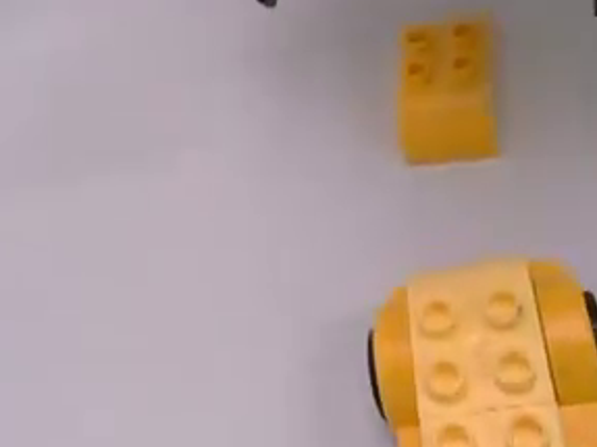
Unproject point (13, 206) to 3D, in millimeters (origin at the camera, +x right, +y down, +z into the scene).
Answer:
(-120, -7, 342)

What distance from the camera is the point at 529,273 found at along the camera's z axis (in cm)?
20.8

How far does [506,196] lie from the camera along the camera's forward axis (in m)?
0.265

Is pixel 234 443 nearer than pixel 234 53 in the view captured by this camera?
Yes

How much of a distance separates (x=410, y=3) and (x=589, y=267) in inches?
5.60

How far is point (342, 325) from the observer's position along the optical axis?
260 millimetres

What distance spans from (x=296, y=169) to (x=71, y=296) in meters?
0.095

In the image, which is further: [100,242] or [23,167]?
[23,167]

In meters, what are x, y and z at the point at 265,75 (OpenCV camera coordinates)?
(-0.014, -0.062, 0.335)

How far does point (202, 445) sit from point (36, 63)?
0.227m

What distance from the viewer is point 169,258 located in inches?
11.74

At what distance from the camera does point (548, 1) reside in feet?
1.004

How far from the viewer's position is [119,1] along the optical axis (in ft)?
1.321

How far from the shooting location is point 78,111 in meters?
0.364

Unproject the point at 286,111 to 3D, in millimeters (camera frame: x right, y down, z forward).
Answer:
(-5, -45, 320)

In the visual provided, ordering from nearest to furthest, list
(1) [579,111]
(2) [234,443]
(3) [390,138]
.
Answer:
(2) [234,443]
(1) [579,111]
(3) [390,138]

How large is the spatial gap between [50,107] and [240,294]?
15.4 cm

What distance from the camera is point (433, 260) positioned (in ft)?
0.858

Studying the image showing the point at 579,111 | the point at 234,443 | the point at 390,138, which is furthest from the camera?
the point at 390,138

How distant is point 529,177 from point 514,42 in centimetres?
6.3

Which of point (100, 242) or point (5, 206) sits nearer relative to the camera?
point (100, 242)

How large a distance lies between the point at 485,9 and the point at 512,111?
0.055 metres

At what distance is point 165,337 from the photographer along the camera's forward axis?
280mm
